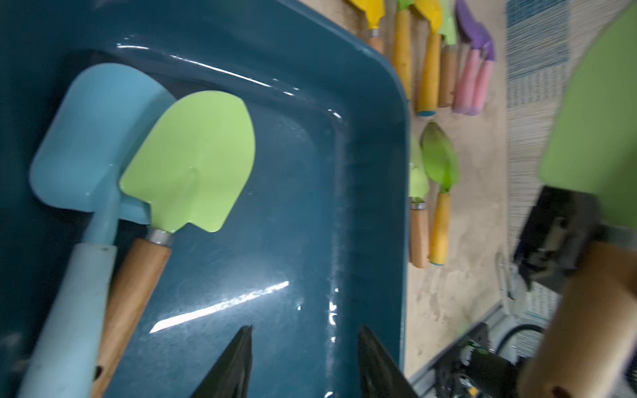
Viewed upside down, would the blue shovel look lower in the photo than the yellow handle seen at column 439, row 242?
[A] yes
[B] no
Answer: [A] yes
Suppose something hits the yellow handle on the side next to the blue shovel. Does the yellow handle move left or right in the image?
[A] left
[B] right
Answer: [B] right
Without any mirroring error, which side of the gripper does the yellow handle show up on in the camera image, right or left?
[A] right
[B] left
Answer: [A] right
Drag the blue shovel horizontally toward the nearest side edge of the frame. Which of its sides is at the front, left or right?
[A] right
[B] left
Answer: [B] left
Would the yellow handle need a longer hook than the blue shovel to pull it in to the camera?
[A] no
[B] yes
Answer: [B] yes
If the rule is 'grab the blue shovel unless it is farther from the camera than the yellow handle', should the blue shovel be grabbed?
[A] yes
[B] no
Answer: [A] yes
